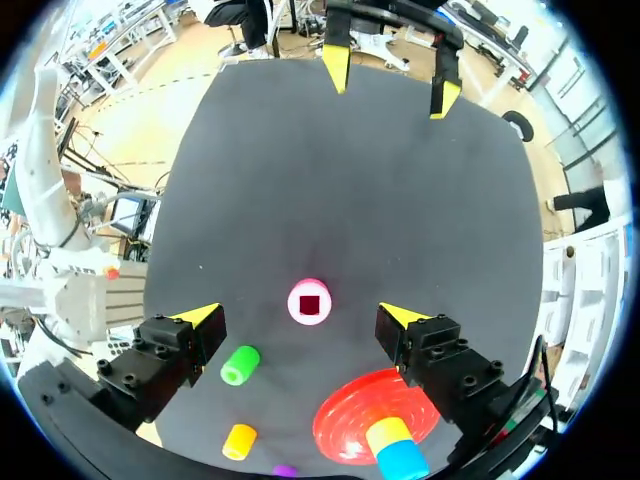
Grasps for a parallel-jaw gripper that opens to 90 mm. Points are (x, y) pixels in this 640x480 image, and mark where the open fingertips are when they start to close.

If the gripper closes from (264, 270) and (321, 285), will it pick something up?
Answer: No

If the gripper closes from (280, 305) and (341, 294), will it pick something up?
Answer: Yes

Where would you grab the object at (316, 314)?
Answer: [[282, 290], [339, 307]]

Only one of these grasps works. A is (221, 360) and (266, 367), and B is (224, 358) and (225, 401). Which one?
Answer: A

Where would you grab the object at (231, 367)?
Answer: [[225, 348], [261, 377]]

